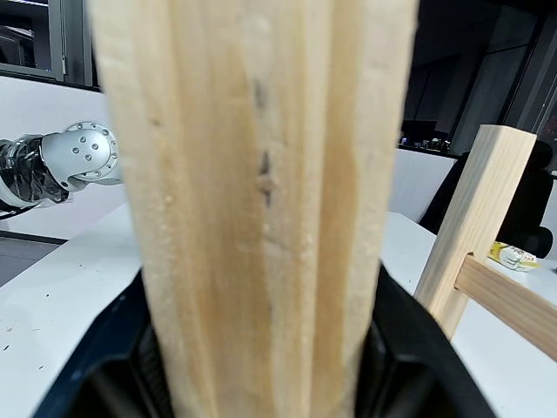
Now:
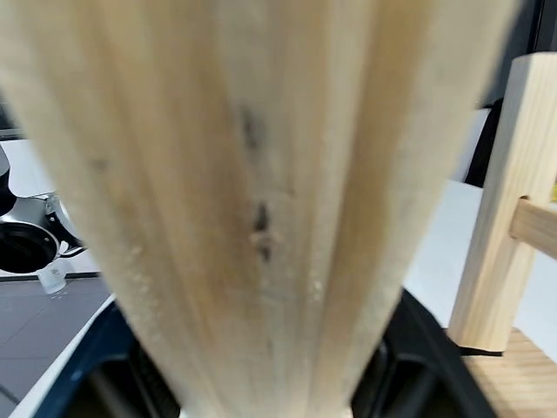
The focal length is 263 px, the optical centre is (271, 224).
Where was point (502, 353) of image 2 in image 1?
hidden
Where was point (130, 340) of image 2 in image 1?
on the gripper
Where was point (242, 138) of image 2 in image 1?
moved
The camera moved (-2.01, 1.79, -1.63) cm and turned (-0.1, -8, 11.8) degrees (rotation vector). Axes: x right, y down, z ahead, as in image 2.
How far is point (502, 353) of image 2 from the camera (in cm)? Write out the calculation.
In image 1: hidden, so can't triangulate
Depth by eye ≈ 19.6 cm
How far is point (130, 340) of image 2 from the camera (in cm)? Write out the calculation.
In image 1: it moves with the camera, so can't triangulate
Depth by eye ≈ 5.7 cm
